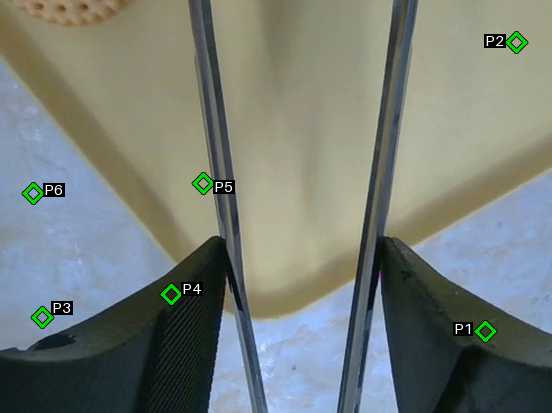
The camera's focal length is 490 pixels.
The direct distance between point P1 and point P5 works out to 14.5 centimeters.
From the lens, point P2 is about 19.2 centimeters away.
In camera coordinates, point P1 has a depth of 7.9 centimeters.
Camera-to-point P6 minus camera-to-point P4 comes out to 10.3 centimeters.
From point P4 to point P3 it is 15.9 centimeters.
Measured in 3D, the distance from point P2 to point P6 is 20.8 centimeters.
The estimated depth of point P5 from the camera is 20.5 centimeters.
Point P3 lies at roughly 22.8 centimeters from the camera.
